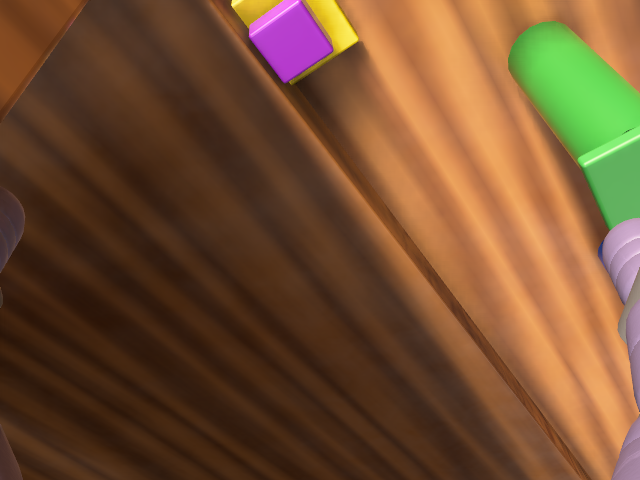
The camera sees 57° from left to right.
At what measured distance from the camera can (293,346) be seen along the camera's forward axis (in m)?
0.48

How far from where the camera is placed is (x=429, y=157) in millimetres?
425

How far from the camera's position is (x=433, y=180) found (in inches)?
17.23

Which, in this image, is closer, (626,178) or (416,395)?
(626,178)

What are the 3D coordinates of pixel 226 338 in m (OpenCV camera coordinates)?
(-0.074, 0.078, 0.472)

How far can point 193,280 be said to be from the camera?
43.1 cm

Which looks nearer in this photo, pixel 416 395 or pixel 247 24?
pixel 247 24

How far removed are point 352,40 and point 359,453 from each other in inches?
16.16

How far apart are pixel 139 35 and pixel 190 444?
0.39 m

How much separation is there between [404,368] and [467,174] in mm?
180

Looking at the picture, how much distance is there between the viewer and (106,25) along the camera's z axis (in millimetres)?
312

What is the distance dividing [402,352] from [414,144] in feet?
0.59

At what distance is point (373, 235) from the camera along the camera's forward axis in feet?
1.36

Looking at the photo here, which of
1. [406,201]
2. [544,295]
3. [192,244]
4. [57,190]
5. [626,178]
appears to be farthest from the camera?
[544,295]

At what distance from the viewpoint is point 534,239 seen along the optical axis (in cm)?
48.1

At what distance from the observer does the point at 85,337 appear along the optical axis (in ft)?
1.51

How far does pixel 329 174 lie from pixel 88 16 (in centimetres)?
16.3

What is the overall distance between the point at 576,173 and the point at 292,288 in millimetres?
228

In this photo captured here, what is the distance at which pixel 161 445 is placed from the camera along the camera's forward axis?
1.842ft

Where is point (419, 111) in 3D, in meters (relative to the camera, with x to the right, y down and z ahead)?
(0.067, -0.087, 0.401)

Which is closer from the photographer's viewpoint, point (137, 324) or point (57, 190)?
point (57, 190)

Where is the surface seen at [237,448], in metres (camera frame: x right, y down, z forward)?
(-0.080, 0.201, 0.573)

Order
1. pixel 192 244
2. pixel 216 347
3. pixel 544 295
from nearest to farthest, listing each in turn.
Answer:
pixel 192 244 → pixel 216 347 → pixel 544 295
